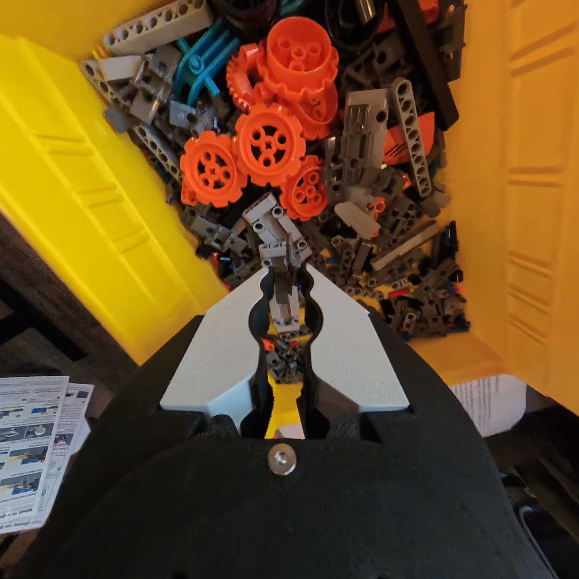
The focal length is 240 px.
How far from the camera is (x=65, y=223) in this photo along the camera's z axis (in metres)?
0.101

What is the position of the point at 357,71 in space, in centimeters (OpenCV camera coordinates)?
(3.8, -12.2, 13.6)

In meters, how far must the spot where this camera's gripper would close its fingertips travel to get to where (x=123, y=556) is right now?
0.130

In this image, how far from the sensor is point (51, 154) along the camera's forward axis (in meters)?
0.103

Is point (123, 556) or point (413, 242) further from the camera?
point (413, 242)

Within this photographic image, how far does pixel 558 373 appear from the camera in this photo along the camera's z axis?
0.143 meters

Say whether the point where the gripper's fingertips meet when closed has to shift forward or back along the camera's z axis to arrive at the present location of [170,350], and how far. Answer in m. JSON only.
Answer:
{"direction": "back", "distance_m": 0.073}

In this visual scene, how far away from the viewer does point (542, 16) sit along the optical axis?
0.090m

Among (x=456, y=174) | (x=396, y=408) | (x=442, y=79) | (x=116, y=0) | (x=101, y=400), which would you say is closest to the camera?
(x=396, y=408)

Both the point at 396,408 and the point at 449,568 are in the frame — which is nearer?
the point at 449,568

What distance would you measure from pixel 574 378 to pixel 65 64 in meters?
0.313

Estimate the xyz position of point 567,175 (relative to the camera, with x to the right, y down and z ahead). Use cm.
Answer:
(11.6, -4.8, 10.2)

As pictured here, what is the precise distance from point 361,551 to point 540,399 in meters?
0.364

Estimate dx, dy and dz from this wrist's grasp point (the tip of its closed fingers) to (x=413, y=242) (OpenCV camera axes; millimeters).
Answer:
(93, -21, 28)

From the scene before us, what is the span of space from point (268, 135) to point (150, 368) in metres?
0.130

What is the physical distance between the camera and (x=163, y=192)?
0.539ft

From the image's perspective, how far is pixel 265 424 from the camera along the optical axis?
0.207 meters

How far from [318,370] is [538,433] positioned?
0.524 metres

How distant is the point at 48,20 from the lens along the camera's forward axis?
4.00 inches

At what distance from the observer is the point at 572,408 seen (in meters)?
0.144

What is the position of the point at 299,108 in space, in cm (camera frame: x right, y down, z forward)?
(0.5, -9.6, 12.8)

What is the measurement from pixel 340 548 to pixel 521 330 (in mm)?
184

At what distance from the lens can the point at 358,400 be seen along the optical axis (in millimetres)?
65

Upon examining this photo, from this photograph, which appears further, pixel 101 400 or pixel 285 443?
pixel 101 400

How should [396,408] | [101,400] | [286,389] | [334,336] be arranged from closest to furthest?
[396,408] → [334,336] → [286,389] → [101,400]

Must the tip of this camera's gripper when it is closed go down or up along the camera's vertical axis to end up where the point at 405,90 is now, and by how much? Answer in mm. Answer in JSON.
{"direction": "up", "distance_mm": 85}

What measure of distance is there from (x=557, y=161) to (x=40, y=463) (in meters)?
1.239
